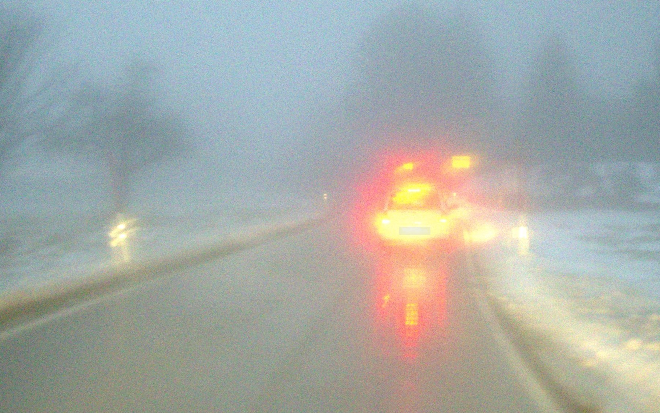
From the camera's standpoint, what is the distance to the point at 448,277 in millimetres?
26419

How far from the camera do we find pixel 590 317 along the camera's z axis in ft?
44.5

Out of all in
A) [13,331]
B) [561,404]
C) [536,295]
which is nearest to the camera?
[561,404]

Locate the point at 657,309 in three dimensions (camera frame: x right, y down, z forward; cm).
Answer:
(388, 121, 1479)

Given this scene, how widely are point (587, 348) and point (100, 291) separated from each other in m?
7.29

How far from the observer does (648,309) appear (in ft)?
48.2

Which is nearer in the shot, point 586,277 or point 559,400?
point 559,400

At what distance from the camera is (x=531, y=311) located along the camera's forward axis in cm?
1518

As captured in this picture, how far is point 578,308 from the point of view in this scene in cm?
1446

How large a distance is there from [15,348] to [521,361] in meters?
4.61

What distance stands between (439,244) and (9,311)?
13661 mm

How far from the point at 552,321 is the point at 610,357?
3006 mm

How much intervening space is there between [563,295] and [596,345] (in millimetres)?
3329

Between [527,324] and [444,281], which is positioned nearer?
[527,324]

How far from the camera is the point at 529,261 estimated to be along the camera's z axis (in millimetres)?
20114

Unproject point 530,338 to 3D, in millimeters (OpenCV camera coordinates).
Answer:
(2108, 1378, 13103)

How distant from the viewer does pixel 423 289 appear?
86.9ft

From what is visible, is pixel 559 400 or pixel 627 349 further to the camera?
pixel 627 349

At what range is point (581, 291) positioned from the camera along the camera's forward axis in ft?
52.2

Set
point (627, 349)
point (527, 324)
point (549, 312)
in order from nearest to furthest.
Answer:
point (627, 349) → point (527, 324) → point (549, 312)

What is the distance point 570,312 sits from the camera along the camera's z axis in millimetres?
14200

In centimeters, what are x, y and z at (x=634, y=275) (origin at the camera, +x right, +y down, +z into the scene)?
(484, 108, 1983)

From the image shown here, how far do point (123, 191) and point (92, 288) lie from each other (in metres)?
3.90
